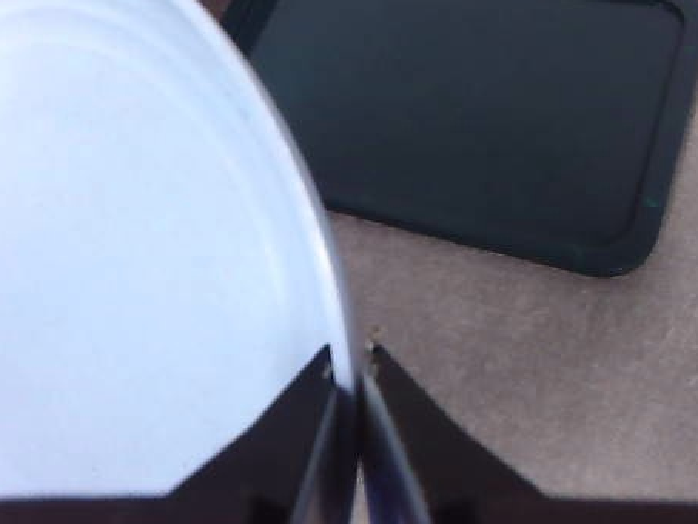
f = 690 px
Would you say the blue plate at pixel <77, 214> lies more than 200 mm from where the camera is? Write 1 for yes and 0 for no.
0
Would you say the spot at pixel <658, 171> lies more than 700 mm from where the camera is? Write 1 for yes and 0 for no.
0
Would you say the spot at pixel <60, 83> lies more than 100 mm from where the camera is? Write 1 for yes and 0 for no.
1
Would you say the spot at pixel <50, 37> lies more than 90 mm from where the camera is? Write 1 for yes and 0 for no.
1
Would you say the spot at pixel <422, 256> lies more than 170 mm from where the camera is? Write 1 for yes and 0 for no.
1
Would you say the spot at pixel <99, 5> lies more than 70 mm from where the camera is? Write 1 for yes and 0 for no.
1
